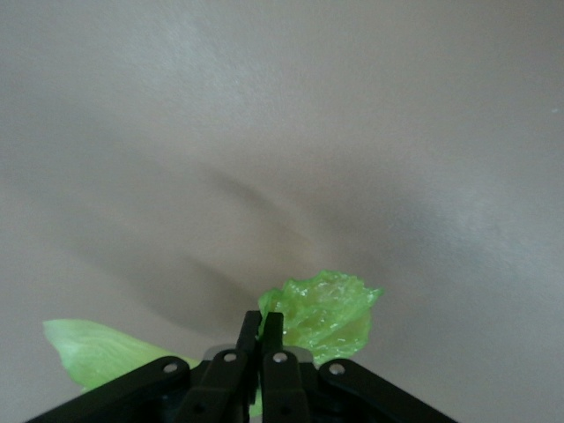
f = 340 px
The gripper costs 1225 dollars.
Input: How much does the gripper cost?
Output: The gripper costs 1225 dollars.
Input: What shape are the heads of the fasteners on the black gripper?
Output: The fastener heads are round.
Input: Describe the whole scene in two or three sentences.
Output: A black gripper at the bottom of the view is closed on what looks like green lettuce, which sticks out to the left and right. Behind it is a plain, greyish-beige surface with soft shadows and faint shiny patches.
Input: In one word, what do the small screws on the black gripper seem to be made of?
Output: Metal
Input: What's the front-to-back distance from the lettuce at (326, 308) to point (222, 174), relative to the camera? Measure in cm.
Output: 6.7
